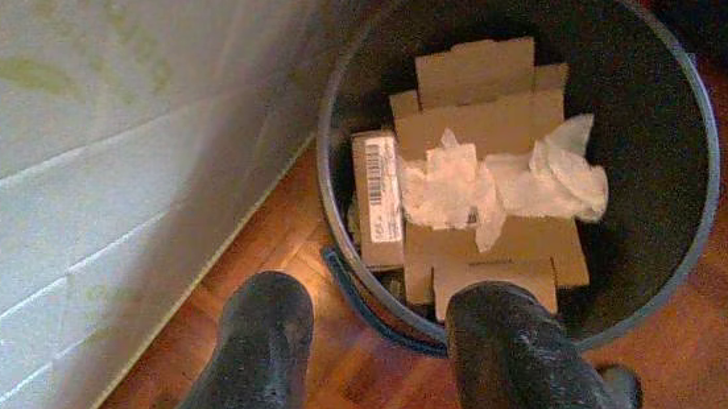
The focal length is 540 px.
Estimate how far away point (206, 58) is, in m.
0.343
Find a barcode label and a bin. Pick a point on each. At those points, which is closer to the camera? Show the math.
Barcode label: pixel (379, 195), depth ≈ 50.6 cm
Bin: pixel (682, 128), depth ≈ 41.3 cm
Depths: 41.3 < 50.6
Answer: bin
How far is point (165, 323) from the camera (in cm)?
65.6
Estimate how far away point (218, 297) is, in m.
0.655
